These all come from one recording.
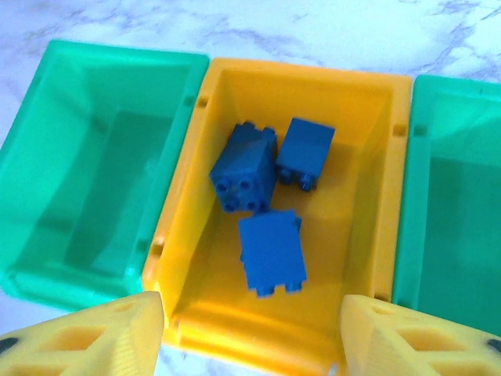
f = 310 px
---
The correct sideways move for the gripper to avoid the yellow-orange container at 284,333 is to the left.
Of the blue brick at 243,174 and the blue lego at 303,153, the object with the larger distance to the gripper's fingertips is the blue lego.
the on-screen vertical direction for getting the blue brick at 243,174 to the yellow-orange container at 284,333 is down
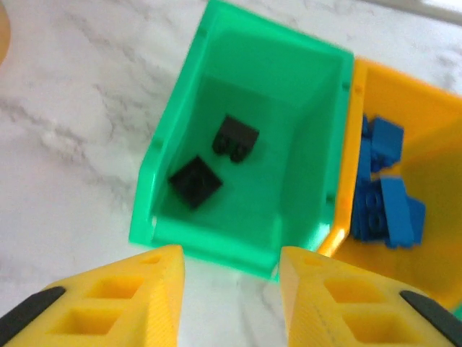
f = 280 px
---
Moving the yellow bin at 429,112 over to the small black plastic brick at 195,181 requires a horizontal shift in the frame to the left.
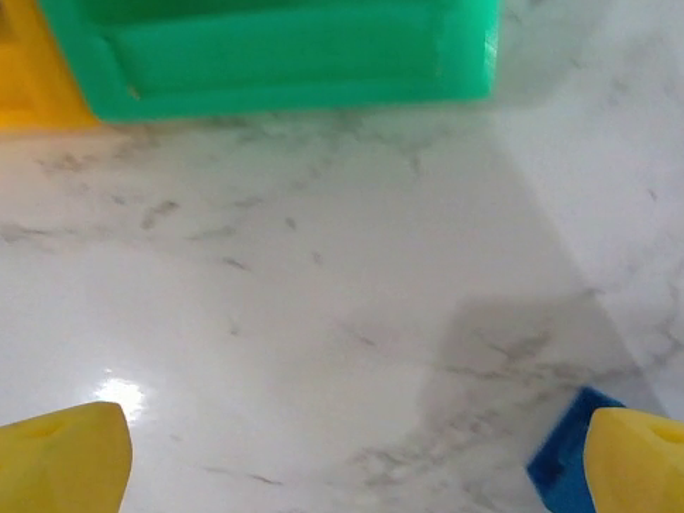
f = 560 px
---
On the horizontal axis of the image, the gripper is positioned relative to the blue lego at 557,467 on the left.
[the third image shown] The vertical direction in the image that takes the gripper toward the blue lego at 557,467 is down.
